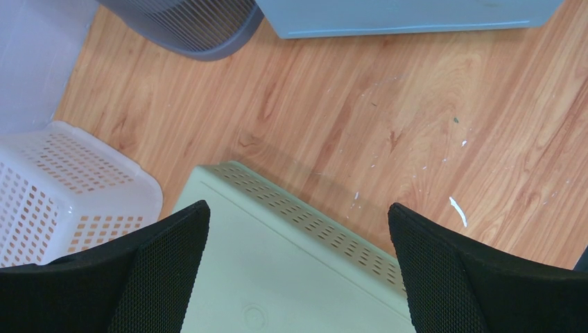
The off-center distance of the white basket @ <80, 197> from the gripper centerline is twenty-six centimetres to the left.
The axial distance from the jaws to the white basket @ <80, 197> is eleven centimetres.
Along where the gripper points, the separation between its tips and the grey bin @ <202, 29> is twenty-six centimetres.
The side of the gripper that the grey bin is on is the left.
